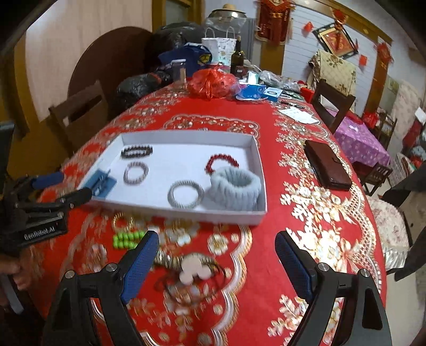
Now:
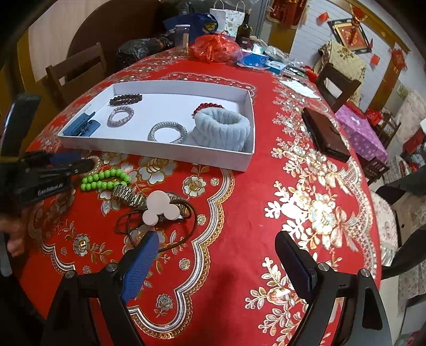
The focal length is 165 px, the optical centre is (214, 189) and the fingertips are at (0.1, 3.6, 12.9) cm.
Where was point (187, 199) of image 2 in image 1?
[213, 257]
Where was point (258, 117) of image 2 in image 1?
[265, 162]
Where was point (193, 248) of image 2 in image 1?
[223, 296]
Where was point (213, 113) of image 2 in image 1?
[226, 173]
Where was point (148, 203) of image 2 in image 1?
[183, 267]
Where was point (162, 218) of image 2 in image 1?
[196, 277]
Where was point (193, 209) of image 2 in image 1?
[221, 267]
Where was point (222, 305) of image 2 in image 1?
[250, 336]
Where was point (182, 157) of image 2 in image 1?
[203, 218]
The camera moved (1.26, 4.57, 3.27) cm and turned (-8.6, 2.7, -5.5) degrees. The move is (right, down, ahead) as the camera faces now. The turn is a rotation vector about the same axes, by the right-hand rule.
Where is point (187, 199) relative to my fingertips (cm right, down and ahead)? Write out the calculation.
Same point in image 1: (213, 257)
Lens distortion: too large to triangulate
Estimated depth ~ 18.3 cm
Right of the camera = (x - centre x) * depth / focal length = (187 - 214) * 18.3 / 165 = -3.0 cm
Down from the camera = (y - centre y) * depth / focal length = (199 - 189) * 18.3 / 165 = 1.1 cm
From the fingertips = (right, down, depth) - fingertips = (-3.0, 1.1, 18.3) - (0.1, 3.6, 12.9) = (-3.1, -2.5, 5.4) cm
Would the fingertips close on that exact spot? no
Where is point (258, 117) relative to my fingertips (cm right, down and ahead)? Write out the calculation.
Same point in image 1: (265, 162)
Lens distortion: too large to triangulate
Estimated depth ~ 30.0 cm
Right of the camera ~ 8.8 cm
Down from the camera ~ -14.4 cm
From the fingertips = (right, down, depth) - fingertips = (8.8, -14.4, 30.0) - (0.1, 3.6, 12.9) = (8.7, -18.0, 17.1) cm
Would the fingertips close on that exact spot? no
